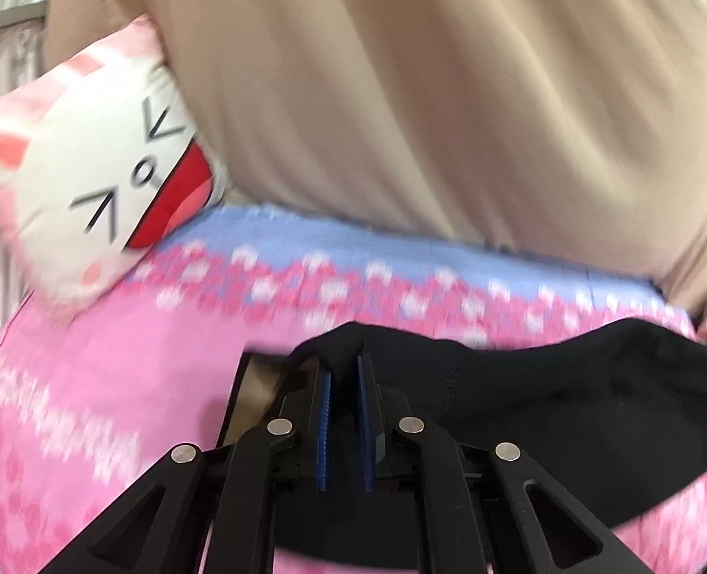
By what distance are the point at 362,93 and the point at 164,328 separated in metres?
0.36

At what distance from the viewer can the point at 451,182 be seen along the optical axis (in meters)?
0.39

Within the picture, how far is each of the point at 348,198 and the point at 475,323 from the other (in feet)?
0.83

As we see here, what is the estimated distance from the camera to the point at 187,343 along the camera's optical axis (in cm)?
30.0

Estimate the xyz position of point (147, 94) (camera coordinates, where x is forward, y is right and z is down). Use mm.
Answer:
(274, -262, -248)

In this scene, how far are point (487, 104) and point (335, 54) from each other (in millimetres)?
178

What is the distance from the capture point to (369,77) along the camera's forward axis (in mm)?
299

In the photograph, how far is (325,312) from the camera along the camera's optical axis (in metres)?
0.37

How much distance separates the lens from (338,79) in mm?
303

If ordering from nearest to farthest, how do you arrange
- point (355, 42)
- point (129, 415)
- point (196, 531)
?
point (196, 531)
point (129, 415)
point (355, 42)

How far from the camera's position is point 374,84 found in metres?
0.30

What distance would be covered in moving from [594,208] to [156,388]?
581 mm

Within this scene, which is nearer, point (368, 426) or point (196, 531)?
point (196, 531)

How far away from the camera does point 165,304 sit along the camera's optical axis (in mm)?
331

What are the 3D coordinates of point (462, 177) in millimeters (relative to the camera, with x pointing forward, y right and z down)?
(378, 146, -145)

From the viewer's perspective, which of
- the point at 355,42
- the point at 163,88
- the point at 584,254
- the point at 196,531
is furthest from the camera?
the point at 584,254

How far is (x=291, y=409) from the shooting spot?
0.283 feet

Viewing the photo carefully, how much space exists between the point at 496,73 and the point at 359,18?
0.16 m

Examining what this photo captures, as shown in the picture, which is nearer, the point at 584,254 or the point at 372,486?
the point at 372,486

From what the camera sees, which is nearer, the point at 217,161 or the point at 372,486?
the point at 372,486

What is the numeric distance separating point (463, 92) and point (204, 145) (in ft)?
1.20

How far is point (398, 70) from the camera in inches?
11.17

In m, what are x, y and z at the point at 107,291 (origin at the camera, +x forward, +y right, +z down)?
(0.326, -0.334, 0.006)
